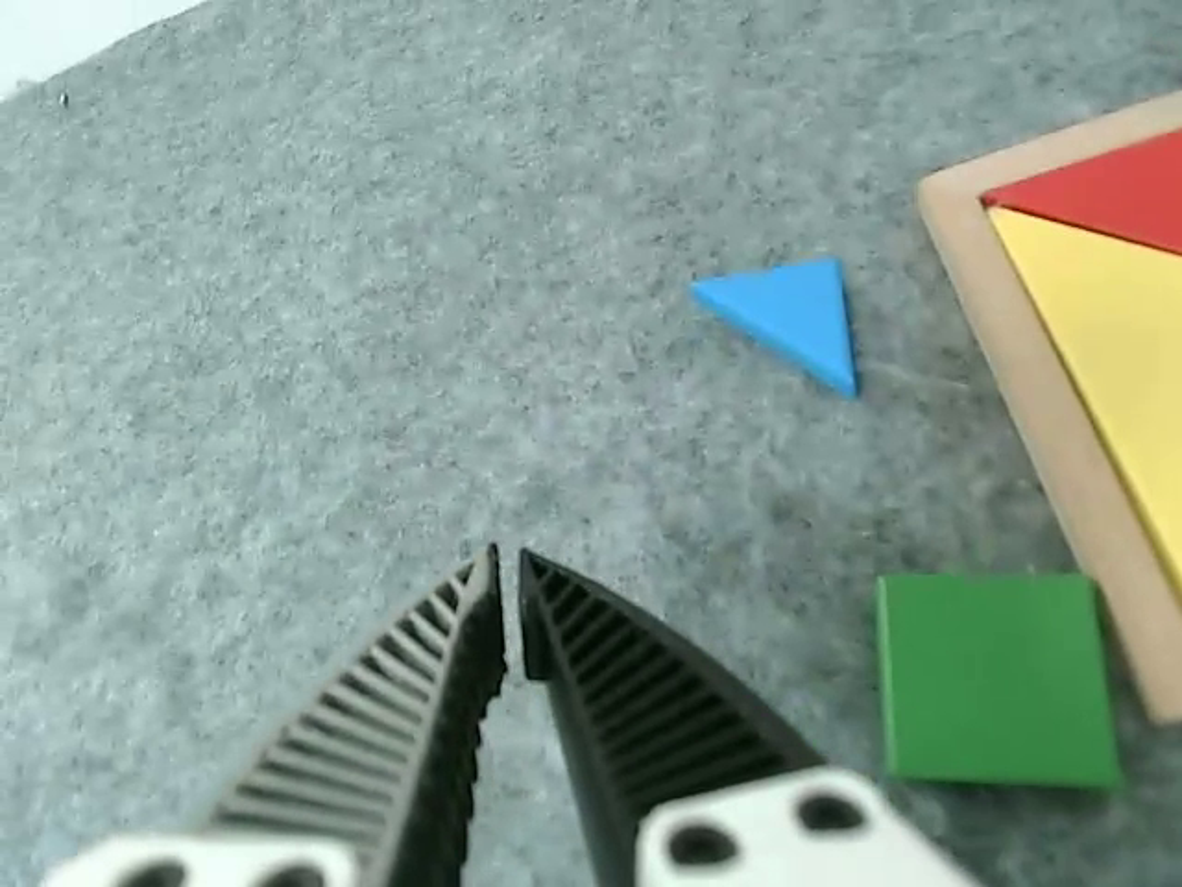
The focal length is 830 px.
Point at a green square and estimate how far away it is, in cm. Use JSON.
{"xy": [996, 677], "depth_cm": 14.6}
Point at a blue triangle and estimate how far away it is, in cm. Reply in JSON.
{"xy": [793, 316], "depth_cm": 18.7}
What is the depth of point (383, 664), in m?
0.099
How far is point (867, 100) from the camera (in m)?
0.219
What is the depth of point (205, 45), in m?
0.332
